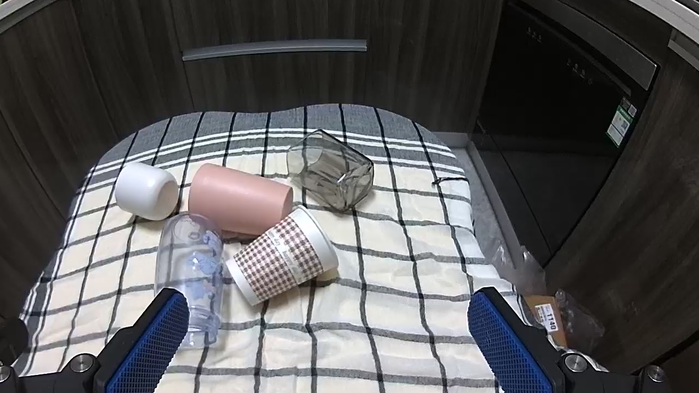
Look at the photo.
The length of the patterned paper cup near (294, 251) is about 93 millimetres.
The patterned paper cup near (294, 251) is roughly 58 millimetres across.
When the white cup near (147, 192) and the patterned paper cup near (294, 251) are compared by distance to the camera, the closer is the patterned paper cup.
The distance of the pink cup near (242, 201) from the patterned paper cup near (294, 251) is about 86 millimetres.
